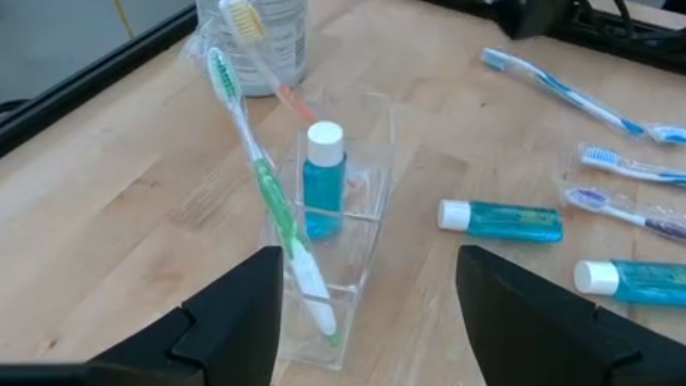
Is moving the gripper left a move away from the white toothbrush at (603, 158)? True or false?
true

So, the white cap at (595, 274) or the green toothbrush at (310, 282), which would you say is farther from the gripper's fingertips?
the white cap

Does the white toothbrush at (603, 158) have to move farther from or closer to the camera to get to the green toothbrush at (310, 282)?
closer

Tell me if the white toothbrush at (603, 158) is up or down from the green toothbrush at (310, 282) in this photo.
up

